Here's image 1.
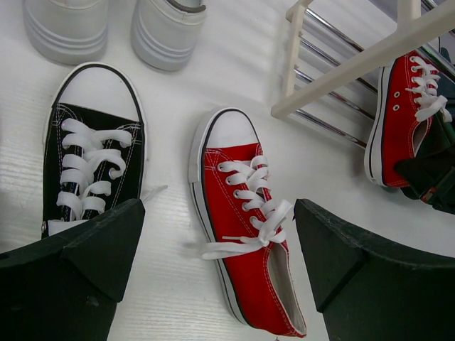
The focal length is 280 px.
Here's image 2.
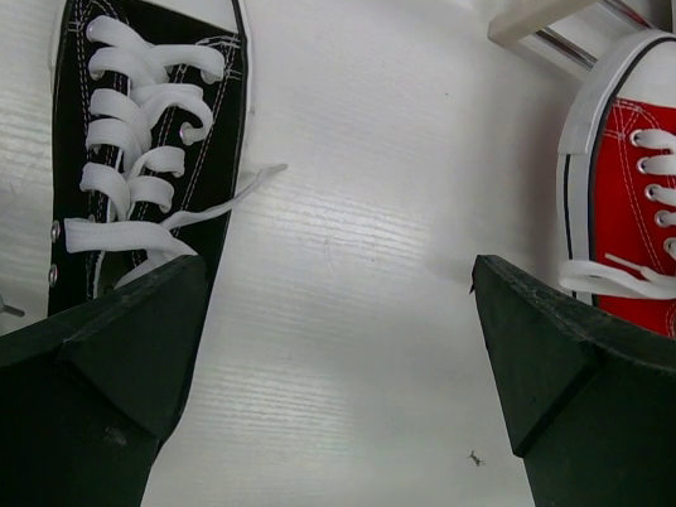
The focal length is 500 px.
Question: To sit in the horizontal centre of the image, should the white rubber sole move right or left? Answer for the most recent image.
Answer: left

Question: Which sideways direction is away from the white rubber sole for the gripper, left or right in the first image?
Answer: right

